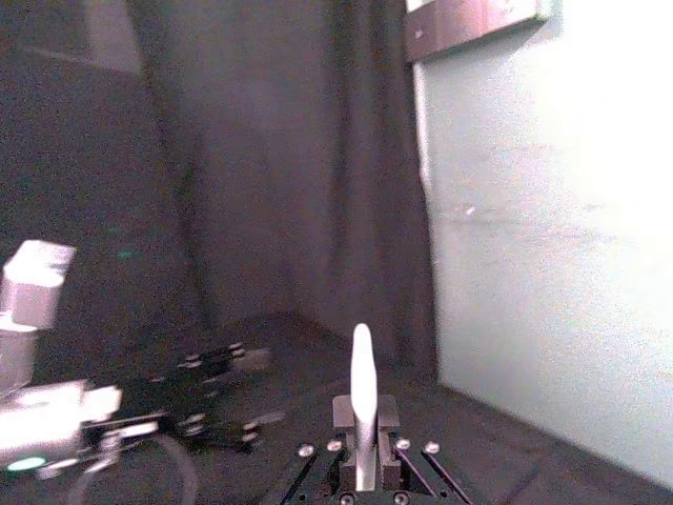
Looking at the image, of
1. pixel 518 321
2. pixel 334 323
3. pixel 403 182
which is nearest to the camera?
pixel 518 321

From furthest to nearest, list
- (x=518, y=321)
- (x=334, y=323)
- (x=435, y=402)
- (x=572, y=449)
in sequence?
(x=334, y=323) → (x=518, y=321) → (x=435, y=402) → (x=572, y=449)

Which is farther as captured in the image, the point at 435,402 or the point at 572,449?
the point at 435,402

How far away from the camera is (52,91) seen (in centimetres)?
64.0

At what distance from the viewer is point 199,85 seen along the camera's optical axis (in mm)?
735

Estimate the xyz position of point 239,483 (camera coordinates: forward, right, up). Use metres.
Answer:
(0.408, -0.096, -0.228)

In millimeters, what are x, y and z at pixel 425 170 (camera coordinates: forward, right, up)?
(872, 188, 174)

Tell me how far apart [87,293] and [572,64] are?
0.874m

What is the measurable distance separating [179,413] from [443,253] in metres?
0.679

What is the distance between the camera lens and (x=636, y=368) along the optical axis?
0.630 meters

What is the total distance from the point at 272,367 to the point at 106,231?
0.375 m

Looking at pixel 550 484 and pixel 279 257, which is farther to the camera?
pixel 279 257

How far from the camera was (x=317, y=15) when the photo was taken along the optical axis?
778 mm

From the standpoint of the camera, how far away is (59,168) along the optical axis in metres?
0.665

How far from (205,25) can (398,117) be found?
1.290ft

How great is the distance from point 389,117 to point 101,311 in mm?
661

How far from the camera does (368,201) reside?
2.876ft

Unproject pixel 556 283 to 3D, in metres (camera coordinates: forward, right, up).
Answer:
(0.703, 0.377, -0.052)

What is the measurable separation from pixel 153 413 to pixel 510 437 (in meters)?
0.349

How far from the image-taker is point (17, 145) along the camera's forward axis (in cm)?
63.5

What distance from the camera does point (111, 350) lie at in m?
0.761

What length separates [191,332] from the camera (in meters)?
0.827

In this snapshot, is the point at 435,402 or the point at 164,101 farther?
the point at 164,101
